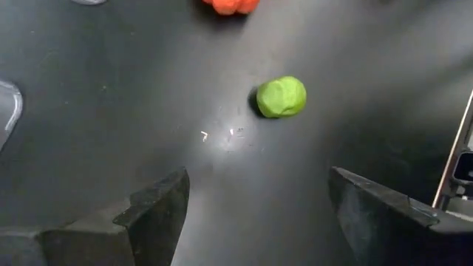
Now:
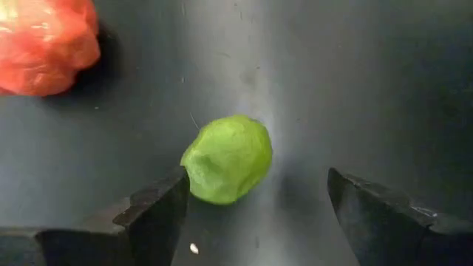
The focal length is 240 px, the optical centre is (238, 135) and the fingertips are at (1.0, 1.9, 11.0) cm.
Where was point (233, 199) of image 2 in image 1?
[278, 113]
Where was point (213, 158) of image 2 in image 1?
[282, 90]
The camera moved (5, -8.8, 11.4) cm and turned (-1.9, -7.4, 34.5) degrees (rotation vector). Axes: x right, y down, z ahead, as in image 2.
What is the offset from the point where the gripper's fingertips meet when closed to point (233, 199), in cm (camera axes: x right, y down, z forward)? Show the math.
Match in image 1: (278, 113)
Lens distortion: small
Without the rotation = (278, 113) rotated by (1.9, 7.4, -34.5) degrees = (286, 76)
Shift in y = 76 - 199 = -123 px
Pixels from centre = 76 - 135 = -59 px
Depth = (focal length * move down - pixels from centre * move ahead) / shift = (240 * (-8.8) - (-59) * 11.4) / (-123) = (-2112 - (-672.6)) / (-123) = -1439.4 / (-123) = 11.7 cm
Right of the camera = (x - centre x) * depth / focal length = (233 - 238) * 11.7 / 240 = -0.2 cm
Down from the camera = (y - centre y) * depth / focal length = (199 - 135) * 11.7 / 240 = 3.1 cm
From the fingertips = (right, down, depth) - fingertips = (-0.2, 3.1, 11.7) - (1.0, 1.9, 11.0) = (-1.2, 1.2, 0.7) cm
Would the fingertips close on that exact spot? maybe
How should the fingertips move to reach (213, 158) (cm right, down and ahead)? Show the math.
Match in image 1: (282, 90)
Lens distortion: small
Without the rotation = (282, 90) rotated by (1.9, 7.4, -34.5) degrees = (276, 54)
Shift in y = 54 - 158 = -104 px
Pixels from centre = 54 - 135 = -81 px
Depth = (focal length * move down - pixels from centre * move ahead) / shift = (240 * (-8.8) - (-81) * 11.4) / (-104) = (-2112 - (-923.4)) / (-104) = -1188.6 / (-104) = 11.4 cm
Right of the camera = (x - centre x) * depth / focal length = (213 - 238) * 11.4 / 240 = -1.2 cm
Down from the camera = (y - centre y) * depth / focal length = (158 - 135) * 11.4 / 240 = 1.1 cm
From the fingertips = (right, down, depth) - fingertips = (-1.2, 1.1, 11.4) - (1.0, 1.9, 11.0) = (-2.2, -0.8, 0.4) cm
Would the fingertips close on that exact spot? maybe
